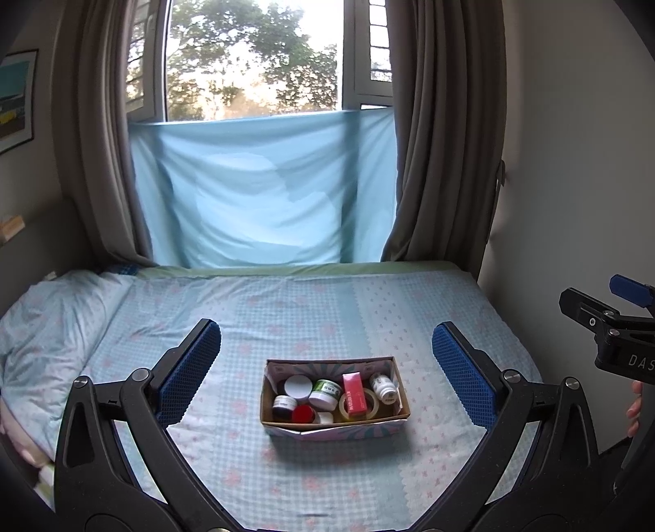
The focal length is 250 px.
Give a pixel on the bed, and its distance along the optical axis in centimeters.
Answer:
[287,311], 83.1 centimeters

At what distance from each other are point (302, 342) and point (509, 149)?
111.2cm

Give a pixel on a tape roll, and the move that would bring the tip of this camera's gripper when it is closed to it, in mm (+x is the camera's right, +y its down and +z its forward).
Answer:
[375,403], offset (112, 328, 380)

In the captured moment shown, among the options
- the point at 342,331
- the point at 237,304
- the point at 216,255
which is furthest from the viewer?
the point at 216,255

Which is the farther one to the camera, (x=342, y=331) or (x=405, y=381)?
(x=342, y=331)

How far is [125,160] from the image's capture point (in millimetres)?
814

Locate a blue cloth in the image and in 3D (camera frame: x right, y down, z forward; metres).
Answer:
(262,188), at (-0.297, -0.282, 1.102)

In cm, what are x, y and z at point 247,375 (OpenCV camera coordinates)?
(-22.2, 34.6, 61.1)

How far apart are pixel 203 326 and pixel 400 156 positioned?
0.974m

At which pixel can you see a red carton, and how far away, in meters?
(354, 394), 0.498 meters

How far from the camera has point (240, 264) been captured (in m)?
1.318

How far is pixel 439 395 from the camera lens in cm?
54.6

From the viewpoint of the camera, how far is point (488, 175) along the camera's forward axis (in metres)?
0.876

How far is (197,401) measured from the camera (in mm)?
517

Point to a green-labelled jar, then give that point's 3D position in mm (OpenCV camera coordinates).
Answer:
(326, 393), at (-4, 330, 516)

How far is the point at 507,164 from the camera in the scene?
2.758 feet

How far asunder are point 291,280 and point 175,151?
2.682ft

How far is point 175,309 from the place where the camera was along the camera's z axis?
800mm

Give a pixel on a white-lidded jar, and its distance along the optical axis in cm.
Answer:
(298, 387), 54.8 cm

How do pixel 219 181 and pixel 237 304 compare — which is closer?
pixel 237 304

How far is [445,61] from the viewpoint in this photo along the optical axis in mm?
640

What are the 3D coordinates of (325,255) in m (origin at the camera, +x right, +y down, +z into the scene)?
(-0.011, 0.024, 1.326)

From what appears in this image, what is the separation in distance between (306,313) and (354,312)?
0.162 m
